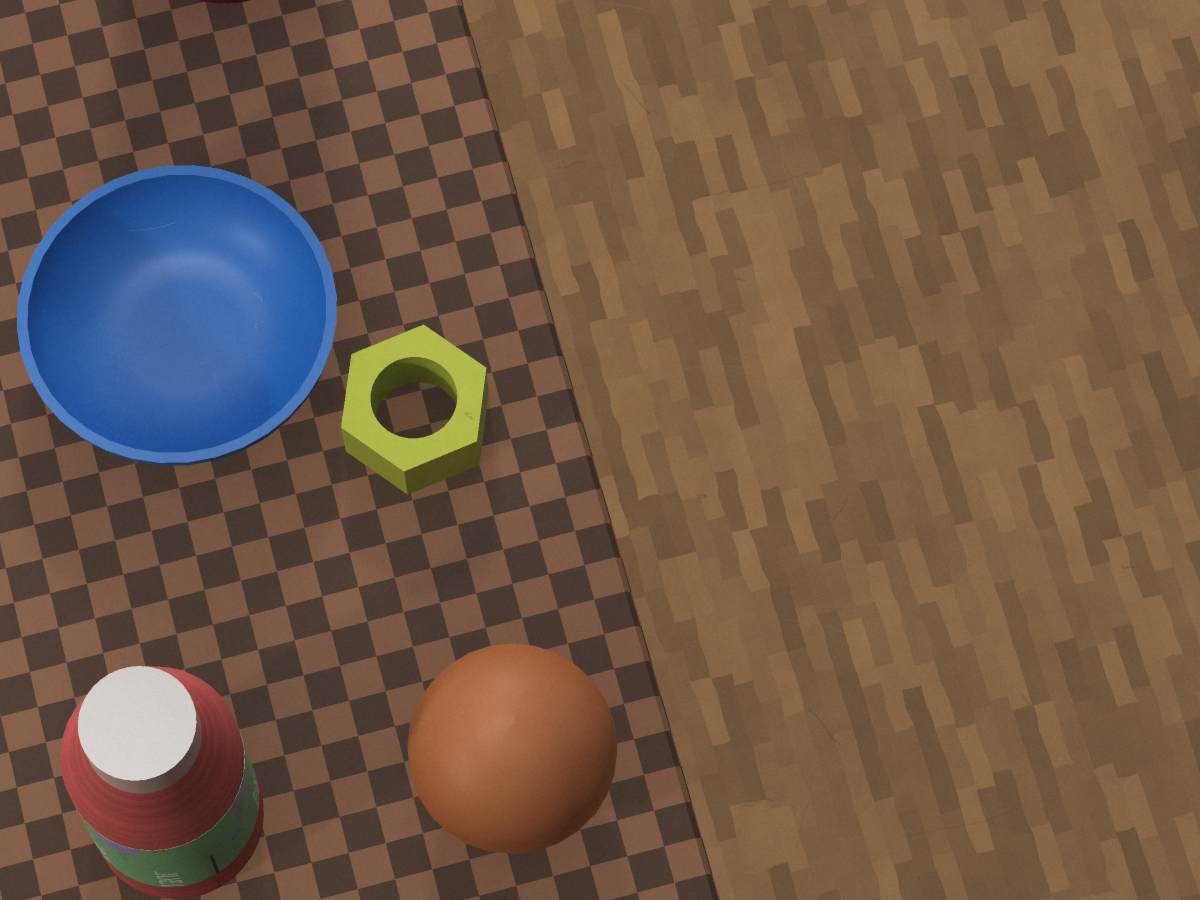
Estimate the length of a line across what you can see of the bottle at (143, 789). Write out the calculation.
Actual span ≈ 4.6 cm
Opposite edges: (81, 818), (243, 744)
Span in the image = √((243 - 81)² + (818 - 744)²) = 178 px
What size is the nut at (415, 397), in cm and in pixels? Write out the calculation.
Actual span ≈ 4.7 cm
Opposite edges: (404, 491), (425, 326)
Span in the image = √((425 - 404)² + (491 - 326)²) = 166 px
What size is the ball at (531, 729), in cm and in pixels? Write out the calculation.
Actual span ≈ 5.5 cm
Opposite edges: (438, 822), (586, 675)
Span in the image = √((586 - 438)² + (822 - 675)²) = 209 px
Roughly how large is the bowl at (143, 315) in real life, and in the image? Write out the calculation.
Actual span ≈ 9.0 cm
Opposite edges: (17, 315), (336, 315)
Span in the image = 336 - 17 = 319 px
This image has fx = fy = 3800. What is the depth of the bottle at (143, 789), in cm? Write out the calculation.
Depth = focal length × actual span / span in the image = 3800 × 4.6 / 178 = 98.2 cm
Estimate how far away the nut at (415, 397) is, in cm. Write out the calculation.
Depth = focal length × actual span / span in the image = 3800 × 4.7 / 166 = 107.6 cm
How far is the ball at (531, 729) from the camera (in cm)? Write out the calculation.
Depth = focal length × actual span / span in the image = 3800 × 5.5 / 209 = 100.0 cm
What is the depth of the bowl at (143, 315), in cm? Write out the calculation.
Depth = focal length × actual span / span in the image = 3800 × 9.0 / 319 = 107.2 cm
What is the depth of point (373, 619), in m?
1.07
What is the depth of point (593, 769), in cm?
101.1
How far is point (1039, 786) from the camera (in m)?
1.74
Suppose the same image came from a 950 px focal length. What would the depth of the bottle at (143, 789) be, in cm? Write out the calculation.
Depth = focal length × actual span / span in the image = 950 × 4.6 / 178 = 24.6 cm
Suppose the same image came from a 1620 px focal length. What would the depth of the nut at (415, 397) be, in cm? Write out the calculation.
Depth = focal length × actual span / span in the image = 1620 × 4.7 / 166 = 45.9 cm
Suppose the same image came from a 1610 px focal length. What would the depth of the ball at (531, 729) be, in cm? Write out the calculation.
Depth = focal length × actual span / span in the image = 1610 × 5.5 / 209 = 42.4 cm
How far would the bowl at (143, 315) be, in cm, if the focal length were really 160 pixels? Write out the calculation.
Depth = focal length × actual span / span in the image = 160 × 9.0 / 319 = 4.5 cm
